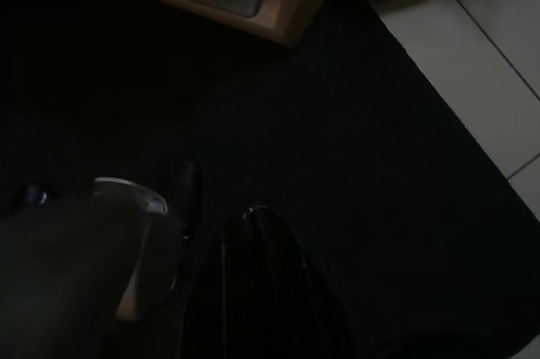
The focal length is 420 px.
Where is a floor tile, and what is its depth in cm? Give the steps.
Pixel: (449, 48)
Opposite edges: (440, 93), (496, 49)
Size in the image = sqrt((496 - 440)^2 + (93 - 49)^2) = 71 px
Physical size: about 10.8 cm
Depth = focal length * physical size / size in the image = 420 * 10.8 / 71 = 63.9 cm
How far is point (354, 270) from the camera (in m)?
0.600
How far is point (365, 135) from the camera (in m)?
0.610
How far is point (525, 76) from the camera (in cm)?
62.1
